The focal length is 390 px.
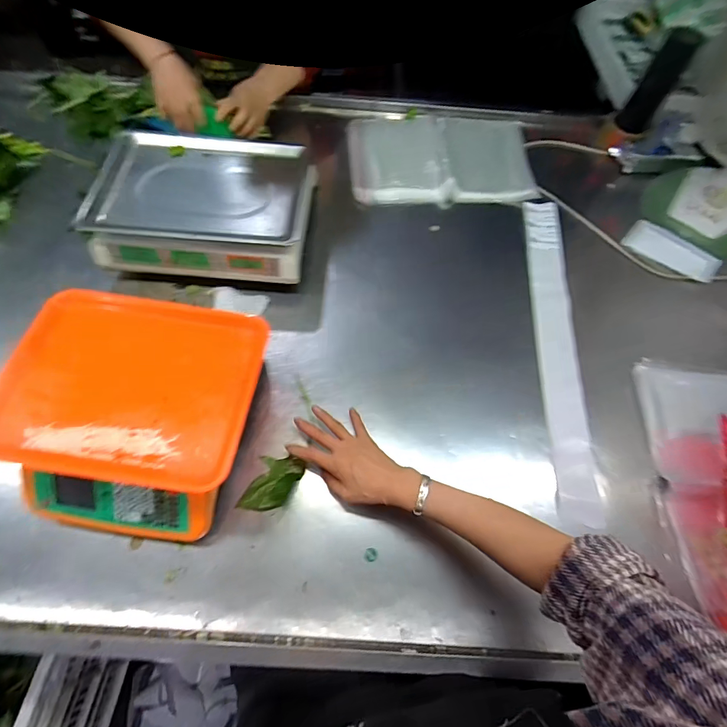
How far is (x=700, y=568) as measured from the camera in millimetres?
493

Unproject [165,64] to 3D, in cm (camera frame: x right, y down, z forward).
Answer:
(-38.8, -58.6, 76.6)

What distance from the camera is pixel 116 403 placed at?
18.66 inches

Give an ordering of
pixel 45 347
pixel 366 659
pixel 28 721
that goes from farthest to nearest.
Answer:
pixel 28 721 → pixel 45 347 → pixel 366 659

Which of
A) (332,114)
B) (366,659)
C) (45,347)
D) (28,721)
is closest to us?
(366,659)

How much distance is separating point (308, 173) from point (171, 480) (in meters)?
0.534

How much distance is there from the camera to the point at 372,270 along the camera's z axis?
0.713m

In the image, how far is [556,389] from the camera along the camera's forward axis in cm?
59.8

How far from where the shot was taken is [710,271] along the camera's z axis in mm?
649

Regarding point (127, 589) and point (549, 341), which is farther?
point (549, 341)

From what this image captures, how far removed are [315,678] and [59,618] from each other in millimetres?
317

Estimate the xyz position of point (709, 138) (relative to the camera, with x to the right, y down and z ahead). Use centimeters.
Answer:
(57.2, -37.2, 64.5)

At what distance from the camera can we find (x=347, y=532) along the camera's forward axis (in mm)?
519

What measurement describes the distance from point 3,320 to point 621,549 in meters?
0.899

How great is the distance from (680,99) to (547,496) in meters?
0.721

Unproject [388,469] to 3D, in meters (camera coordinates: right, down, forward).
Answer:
(0.031, 0.132, 0.487)

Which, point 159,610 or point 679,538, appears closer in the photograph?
point 159,610

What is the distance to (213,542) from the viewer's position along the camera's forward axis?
0.506m

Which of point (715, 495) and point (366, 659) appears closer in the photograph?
point (366, 659)

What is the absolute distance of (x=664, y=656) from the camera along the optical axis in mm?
262

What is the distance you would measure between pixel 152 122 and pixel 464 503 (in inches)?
36.51

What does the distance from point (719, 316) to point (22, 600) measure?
1.099 metres

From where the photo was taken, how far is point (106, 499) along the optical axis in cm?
47.3
